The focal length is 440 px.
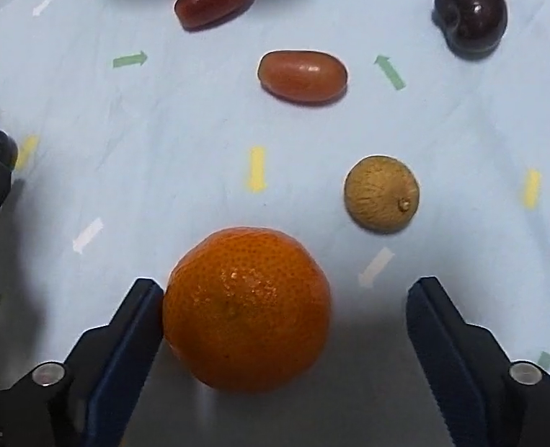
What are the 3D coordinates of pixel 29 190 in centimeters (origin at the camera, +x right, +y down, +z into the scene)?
(-9.5, -1.0, 15.3)

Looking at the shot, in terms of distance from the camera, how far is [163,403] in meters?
0.13

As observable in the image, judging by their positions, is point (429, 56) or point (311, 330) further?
point (429, 56)

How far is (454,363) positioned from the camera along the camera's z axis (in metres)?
0.08

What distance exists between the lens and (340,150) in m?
0.15

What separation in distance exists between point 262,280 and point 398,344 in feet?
0.17

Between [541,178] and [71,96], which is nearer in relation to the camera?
[541,178]

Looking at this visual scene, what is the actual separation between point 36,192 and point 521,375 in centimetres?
16.4

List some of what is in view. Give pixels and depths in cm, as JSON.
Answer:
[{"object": "longan", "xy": [382, 193], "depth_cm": 12.6}, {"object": "dark cherry", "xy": [471, 16], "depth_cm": 13.7}]

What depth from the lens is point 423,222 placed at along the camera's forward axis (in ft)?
0.46

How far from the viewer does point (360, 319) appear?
0.14 meters

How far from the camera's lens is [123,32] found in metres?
0.17

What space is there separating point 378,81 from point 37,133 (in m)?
0.14

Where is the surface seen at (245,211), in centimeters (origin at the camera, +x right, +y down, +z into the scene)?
(-1.0, -0.4, 14.6)

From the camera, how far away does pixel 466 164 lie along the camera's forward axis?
143mm

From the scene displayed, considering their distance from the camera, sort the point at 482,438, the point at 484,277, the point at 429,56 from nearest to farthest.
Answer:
the point at 482,438, the point at 484,277, the point at 429,56

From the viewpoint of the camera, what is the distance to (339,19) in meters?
0.16

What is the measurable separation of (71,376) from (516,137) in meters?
0.15
